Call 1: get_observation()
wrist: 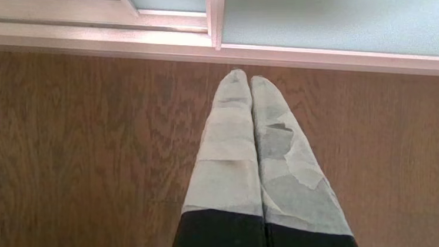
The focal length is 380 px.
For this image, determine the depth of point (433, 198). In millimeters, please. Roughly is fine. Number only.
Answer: 609
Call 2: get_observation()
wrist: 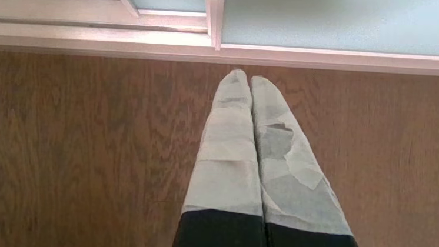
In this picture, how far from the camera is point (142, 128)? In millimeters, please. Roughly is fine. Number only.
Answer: 588
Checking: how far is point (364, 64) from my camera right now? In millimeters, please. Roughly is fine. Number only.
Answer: 600
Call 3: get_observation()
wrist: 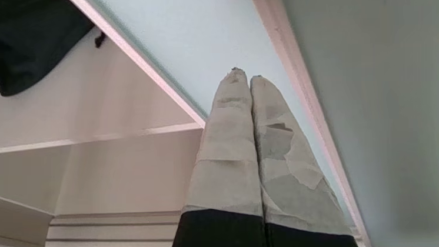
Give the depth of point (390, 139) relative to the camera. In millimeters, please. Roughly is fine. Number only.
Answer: 308
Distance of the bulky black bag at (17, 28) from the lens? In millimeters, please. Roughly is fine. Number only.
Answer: 627
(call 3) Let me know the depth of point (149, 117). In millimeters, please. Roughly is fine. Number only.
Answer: 539
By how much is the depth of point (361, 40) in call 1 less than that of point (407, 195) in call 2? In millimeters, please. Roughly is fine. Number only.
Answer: 108
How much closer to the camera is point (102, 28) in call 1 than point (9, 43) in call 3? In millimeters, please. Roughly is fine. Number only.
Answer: 119
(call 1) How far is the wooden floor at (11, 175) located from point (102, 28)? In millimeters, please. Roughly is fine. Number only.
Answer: 277
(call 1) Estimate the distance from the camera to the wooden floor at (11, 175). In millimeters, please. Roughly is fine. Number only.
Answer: 581
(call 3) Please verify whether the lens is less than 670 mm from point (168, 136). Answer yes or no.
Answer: No
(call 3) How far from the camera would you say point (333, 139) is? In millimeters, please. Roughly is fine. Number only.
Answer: 312
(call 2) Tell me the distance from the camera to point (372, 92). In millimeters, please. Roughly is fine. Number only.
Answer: 613
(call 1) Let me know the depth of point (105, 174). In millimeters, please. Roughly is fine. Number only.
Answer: 586
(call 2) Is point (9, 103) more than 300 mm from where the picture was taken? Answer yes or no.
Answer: Yes
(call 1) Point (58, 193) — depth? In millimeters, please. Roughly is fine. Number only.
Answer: 584
